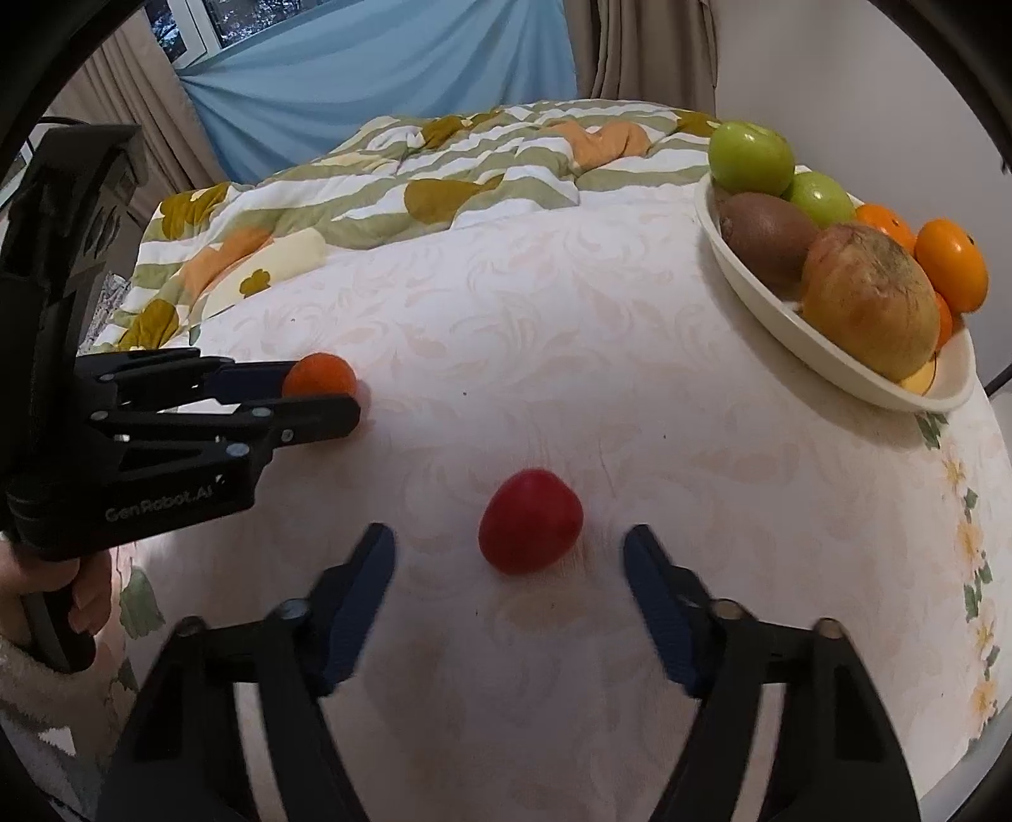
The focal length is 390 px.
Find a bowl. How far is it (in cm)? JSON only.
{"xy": [806, 349], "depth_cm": 12.0}
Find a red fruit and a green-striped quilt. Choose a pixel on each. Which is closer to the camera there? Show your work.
Red fruit: pixel (532, 520), depth ≈ 11.3 cm
Green-striped quilt: pixel (493, 152), depth ≈ 63.9 cm
Compare the depths: 11.3 < 63.9
Closer: red fruit
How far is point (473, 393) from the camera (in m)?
0.165
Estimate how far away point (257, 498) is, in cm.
16.0
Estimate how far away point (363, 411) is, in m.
0.171
